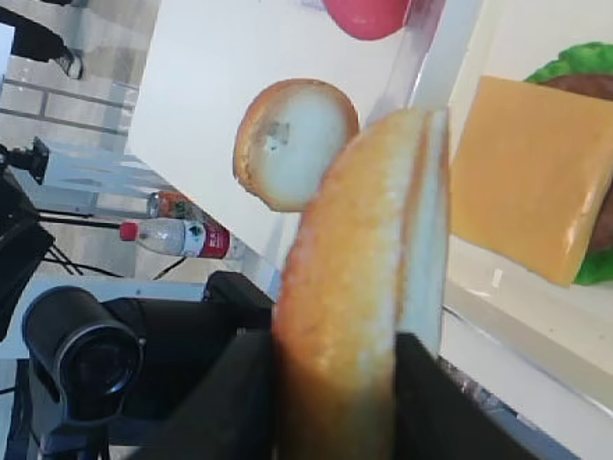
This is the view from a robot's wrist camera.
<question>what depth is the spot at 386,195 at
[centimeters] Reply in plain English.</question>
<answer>The estimated depth of the spot at 386,195 from the camera is 11.4 cm.</answer>
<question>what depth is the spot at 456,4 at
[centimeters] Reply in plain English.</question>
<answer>The estimated depth of the spot at 456,4 from the camera is 41.9 cm.</answer>
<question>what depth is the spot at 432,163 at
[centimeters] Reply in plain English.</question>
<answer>The estimated depth of the spot at 432,163 from the camera is 12.9 cm.</answer>
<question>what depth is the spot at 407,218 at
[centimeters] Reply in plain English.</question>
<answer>The estimated depth of the spot at 407,218 from the camera is 11.3 cm.</answer>
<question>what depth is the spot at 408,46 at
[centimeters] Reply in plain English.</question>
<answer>The estimated depth of the spot at 408,46 from the camera is 43.6 cm.</answer>
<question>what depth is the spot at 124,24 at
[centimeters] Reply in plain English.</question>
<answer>The estimated depth of the spot at 124,24 from the camera is 296.4 cm.</answer>
